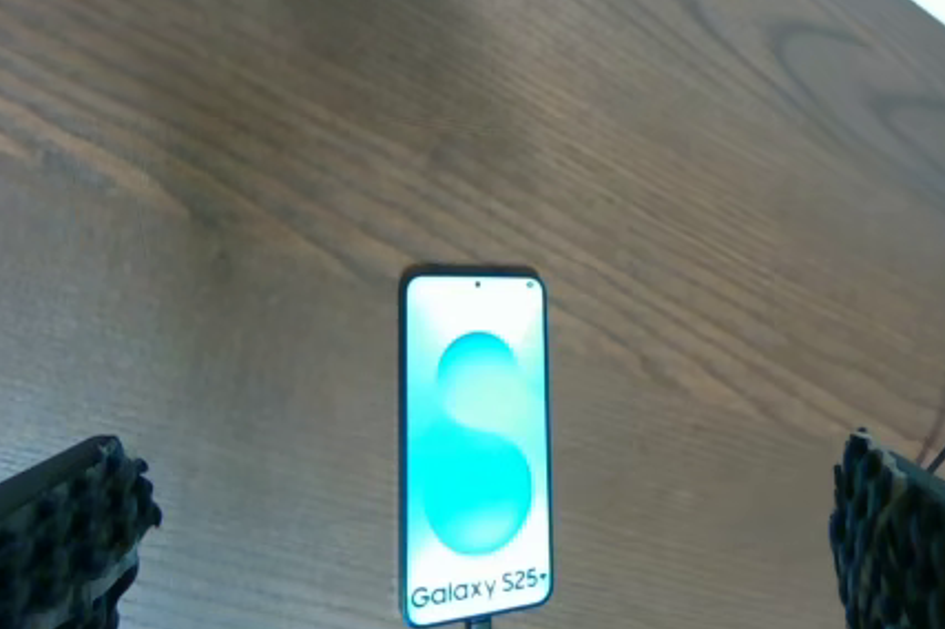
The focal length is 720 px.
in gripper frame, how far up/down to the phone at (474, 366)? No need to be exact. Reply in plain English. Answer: Move 13 cm down.
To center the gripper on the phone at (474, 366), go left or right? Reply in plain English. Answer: Left, no doubt.
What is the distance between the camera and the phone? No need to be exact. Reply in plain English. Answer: Maybe 34 cm.
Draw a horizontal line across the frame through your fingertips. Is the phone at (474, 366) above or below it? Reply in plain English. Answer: The phone at (474, 366) appears above the fingertips in the frame.
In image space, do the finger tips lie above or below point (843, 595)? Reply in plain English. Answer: The finger tips appear above point (843, 595) in the image.
